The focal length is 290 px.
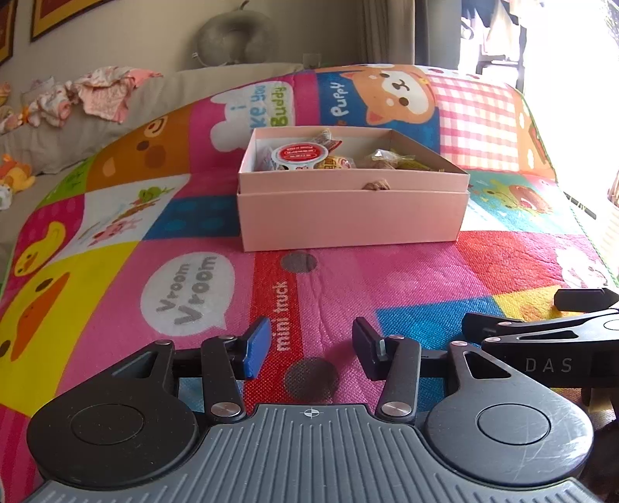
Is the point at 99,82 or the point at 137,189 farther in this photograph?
the point at 99,82

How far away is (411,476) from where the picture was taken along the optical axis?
39 mm

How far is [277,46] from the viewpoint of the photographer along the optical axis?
983mm

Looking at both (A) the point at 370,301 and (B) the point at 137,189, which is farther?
(B) the point at 137,189

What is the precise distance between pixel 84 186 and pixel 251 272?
387 millimetres

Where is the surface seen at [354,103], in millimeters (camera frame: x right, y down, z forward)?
(62, -228, 403)

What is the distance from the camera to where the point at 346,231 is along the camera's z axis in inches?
9.32

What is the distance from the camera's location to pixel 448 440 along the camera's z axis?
0.153 feet

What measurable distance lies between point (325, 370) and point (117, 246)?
0.227 metres

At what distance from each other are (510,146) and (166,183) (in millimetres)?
610

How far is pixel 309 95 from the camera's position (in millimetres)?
399

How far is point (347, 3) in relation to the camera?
906mm

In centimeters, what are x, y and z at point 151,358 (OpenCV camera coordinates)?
(-5.4, 3.5, 8.2)

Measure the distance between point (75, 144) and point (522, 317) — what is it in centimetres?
143.1

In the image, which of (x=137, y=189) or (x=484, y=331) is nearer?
(x=484, y=331)

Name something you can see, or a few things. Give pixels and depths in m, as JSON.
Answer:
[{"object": "neck pillow", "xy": [228, 39], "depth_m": 0.903}, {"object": "round red-lidded cup", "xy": [300, 155], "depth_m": 0.301}, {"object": "pink open box", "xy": [348, 217], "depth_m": 0.229}, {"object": "colourful play mat", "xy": [116, 294], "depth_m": 0.180}, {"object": "grey sofa", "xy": [194, 93], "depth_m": 0.862}]

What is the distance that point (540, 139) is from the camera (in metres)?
0.451

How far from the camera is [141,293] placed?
185 millimetres
